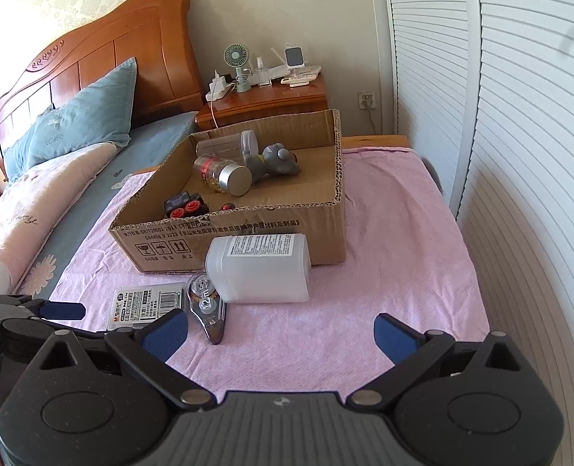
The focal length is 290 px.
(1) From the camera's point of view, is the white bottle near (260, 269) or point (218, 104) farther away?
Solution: Point (218, 104) is farther.
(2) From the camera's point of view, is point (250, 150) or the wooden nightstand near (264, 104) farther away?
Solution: The wooden nightstand near (264, 104) is farther.
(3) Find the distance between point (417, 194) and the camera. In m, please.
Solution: It's about 0.338 meters away.
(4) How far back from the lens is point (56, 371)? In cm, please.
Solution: 5.0 centimeters, roughly.
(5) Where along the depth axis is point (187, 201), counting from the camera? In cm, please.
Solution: Maybe 34.6 centimeters.
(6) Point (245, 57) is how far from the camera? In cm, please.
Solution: Looks like 99.9 centimeters.
